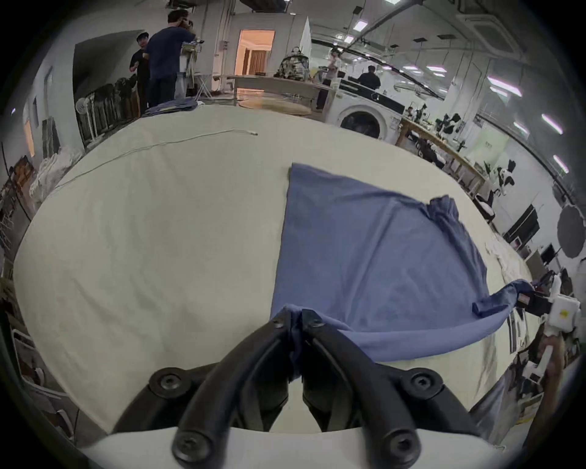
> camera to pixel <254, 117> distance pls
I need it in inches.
About 23.5 in.
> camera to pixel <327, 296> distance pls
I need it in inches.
About 8.5 in.
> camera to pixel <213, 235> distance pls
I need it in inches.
About 9.1 in.
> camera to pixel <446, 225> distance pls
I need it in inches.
About 14.3 in.
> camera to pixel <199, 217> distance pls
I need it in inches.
About 9.5 in.
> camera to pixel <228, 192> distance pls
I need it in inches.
About 11.3 in.
